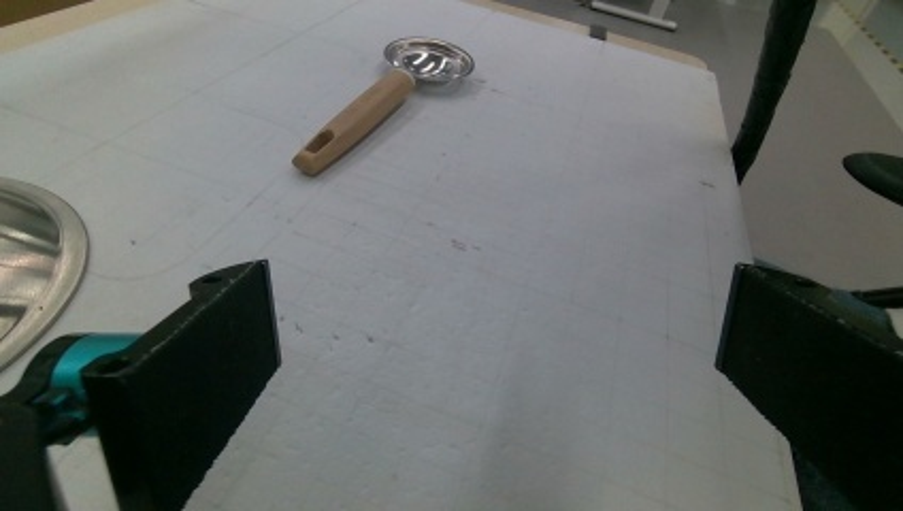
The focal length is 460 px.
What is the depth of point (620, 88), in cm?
42.3
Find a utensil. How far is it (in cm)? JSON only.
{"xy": [431, 60], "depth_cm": 37.8}
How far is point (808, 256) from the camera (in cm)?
125.8
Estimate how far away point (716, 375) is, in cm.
21.0
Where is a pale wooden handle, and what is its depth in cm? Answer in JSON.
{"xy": [380, 101], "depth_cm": 30.8}
